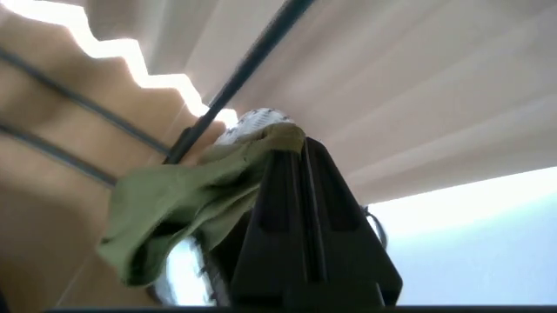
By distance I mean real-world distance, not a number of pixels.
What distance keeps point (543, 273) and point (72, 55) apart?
4.238ft

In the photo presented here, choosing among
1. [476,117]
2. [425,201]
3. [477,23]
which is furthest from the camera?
[425,201]

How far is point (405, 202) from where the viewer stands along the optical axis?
1048 millimetres

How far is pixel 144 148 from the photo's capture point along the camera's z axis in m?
0.81

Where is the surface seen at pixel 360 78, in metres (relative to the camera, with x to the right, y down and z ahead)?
(0.197, -0.187, 0.673)

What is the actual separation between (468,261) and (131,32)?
1.11 meters

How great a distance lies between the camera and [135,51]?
0.79 metres

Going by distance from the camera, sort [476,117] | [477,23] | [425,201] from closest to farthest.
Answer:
1. [477,23]
2. [476,117]
3. [425,201]

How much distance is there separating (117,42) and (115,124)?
0.22 m

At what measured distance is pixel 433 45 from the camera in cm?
55.7

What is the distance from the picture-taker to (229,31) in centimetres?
64.1

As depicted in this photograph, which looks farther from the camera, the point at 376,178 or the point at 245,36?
the point at 376,178

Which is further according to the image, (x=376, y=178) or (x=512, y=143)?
(x=376, y=178)

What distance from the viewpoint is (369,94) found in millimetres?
709

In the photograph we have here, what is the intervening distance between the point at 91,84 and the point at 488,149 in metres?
1.08

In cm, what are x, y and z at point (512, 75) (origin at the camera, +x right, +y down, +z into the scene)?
(47.1, -16.5, 56.7)

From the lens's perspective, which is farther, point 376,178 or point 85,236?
point 376,178

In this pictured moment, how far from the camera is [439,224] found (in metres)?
0.92

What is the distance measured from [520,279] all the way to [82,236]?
1079 millimetres

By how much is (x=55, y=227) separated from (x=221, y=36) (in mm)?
602

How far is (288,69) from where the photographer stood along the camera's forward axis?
0.70 meters

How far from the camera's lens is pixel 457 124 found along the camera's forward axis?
724 mm

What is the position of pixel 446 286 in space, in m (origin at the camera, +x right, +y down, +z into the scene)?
(0.497, 0.381, 0.833)
